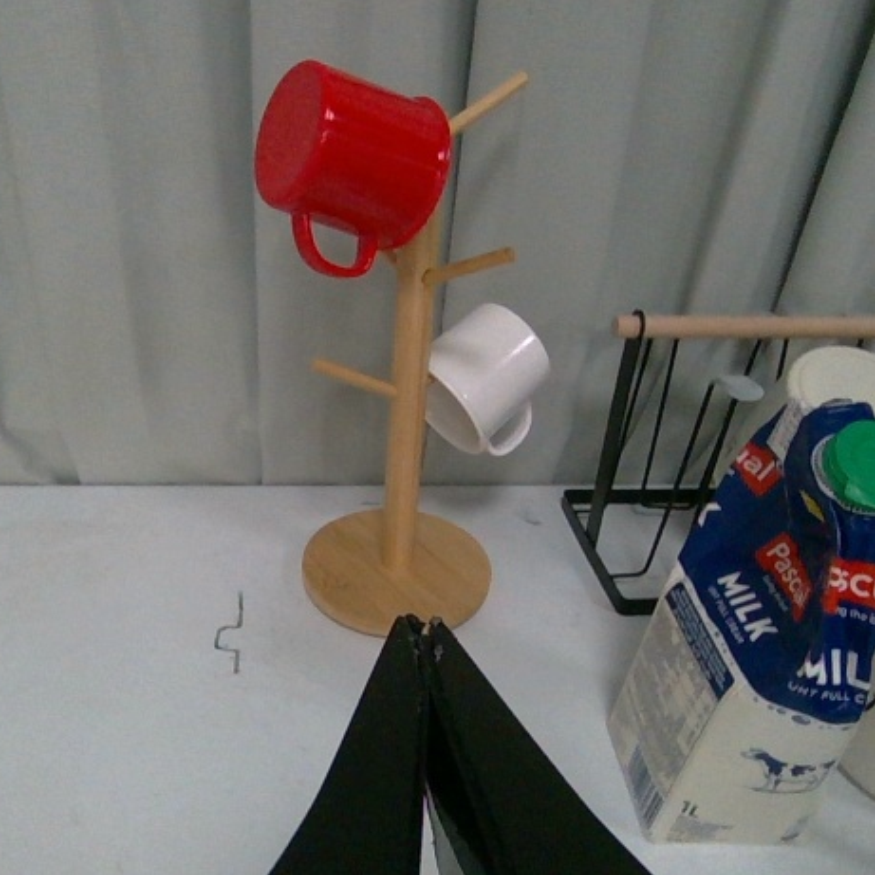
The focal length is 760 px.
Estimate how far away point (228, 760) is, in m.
0.38
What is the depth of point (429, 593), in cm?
47.5
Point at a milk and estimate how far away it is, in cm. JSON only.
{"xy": [763, 651], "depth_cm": 28.6}
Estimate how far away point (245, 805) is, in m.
0.36
